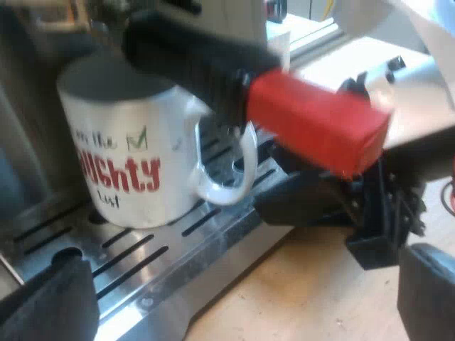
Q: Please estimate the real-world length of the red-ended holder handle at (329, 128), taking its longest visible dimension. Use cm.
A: About 4.9 cm, I think.
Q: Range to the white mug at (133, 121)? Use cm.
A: Its depth is about 23.8 cm.
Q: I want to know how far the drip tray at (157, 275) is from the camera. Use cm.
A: That's 26.2 cm.
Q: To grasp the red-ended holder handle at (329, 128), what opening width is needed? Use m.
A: It measures about 0.023 m.
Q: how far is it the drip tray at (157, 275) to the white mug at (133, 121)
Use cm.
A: It's about 9.4 cm.
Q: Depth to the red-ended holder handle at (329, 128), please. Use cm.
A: The camera is 13.4 cm from the red-ended holder handle at (329, 128).
